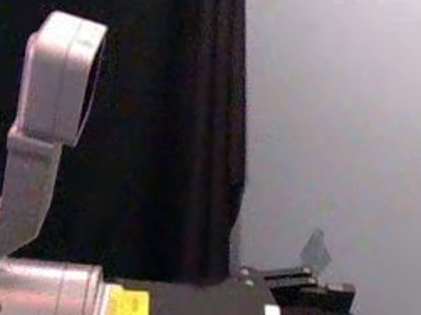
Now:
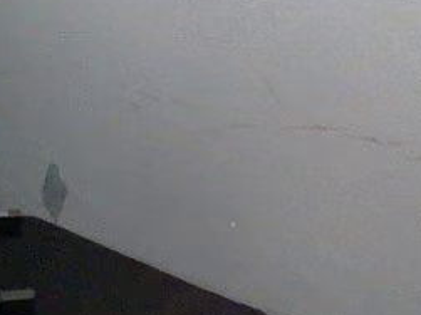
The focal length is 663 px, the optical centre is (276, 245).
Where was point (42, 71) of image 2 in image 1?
[325, 138]
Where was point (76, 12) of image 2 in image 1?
[375, 85]
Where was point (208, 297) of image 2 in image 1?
out of view
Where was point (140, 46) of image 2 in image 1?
out of view
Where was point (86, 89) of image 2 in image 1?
[373, 161]
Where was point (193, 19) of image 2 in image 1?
out of view
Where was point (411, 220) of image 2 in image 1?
out of view
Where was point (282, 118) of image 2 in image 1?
out of view
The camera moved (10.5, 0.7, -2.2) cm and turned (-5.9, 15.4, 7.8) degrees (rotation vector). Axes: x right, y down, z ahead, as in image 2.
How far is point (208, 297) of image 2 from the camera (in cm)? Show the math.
Same point in image 1: out of view, so can't triangulate
Estimated depth ~ 64.0 cm
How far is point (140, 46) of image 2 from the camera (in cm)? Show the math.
Same point in image 1: out of view, so can't triangulate
Estimated depth ~ 65.0 cm
